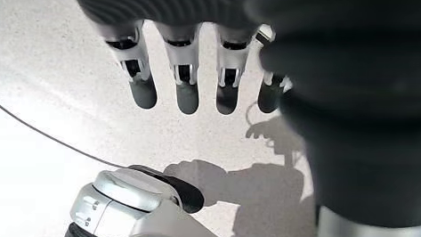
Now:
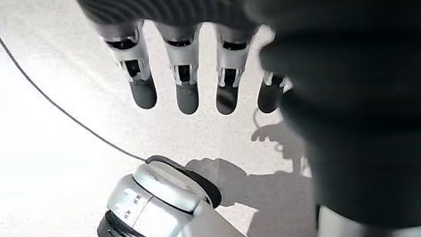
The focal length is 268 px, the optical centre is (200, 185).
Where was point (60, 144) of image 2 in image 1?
[33, 167]
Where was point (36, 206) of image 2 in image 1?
[16, 233]
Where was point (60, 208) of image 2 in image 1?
[42, 232]
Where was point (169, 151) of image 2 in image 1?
[145, 158]
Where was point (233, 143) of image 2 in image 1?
[209, 143]
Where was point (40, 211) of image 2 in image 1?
out of view
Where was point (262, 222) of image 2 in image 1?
[247, 218]
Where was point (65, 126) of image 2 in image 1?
[36, 149]
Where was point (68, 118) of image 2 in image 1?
[39, 139]
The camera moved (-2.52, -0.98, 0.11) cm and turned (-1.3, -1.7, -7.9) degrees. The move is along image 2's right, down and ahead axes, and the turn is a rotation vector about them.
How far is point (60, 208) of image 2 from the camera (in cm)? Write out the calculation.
In image 1: (42, 232)
Lens distortion: small
Corrected for the turn = (42, 232) rotated by (1.3, 1.7, 7.9) degrees = (49, 204)
Shift in x = 49 - 60 = -11 px
Pixels from centre = 49 - 200 = -151 px
Depth = (focal length × move right - pixels from centre × move ahead) / shift = (268 × (-2.52) - (-151) × 0.11) / (-11) = (-675.36 - (-16.61)) / (-11) = -658.75 / (-11) = 59.9 cm
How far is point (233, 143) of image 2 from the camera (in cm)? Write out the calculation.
In image 1: (209, 143)
Lens distortion: small
Corrected for the turn = (209, 143) rotated by (1.3, 1.7, 7.9) degrees = (223, 139)
Shift in x = 223 - 233 = -10 px
Pixels from centre = 223 - 200 = 23 px
Depth = (focal length × move right - pixels from centre × move ahead) / shift = (268 × (-2.52) - 23 × 0.11) / (-10) = (-675.36 - 2.53) / (-10) = -677.89 / (-10) = 67.8 cm
